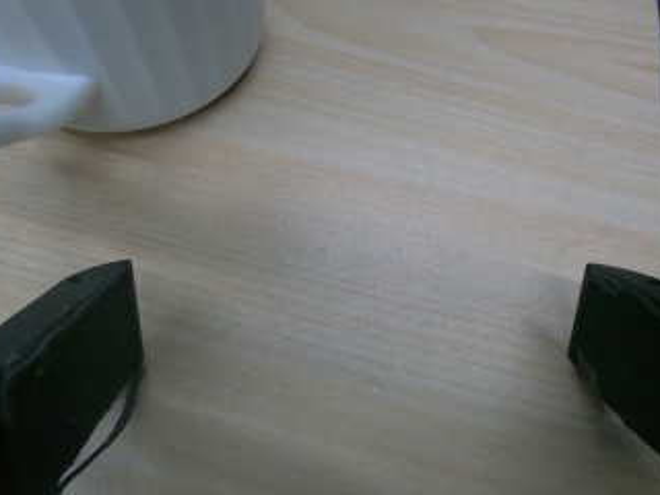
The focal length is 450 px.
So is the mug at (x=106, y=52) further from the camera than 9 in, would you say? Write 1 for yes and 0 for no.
0
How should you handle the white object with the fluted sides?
Grip it gently and keep it upright
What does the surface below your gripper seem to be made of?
Light-coloured wood, or wood-effect laminate
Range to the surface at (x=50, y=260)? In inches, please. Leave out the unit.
4.2
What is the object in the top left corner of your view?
A white cup with a handle
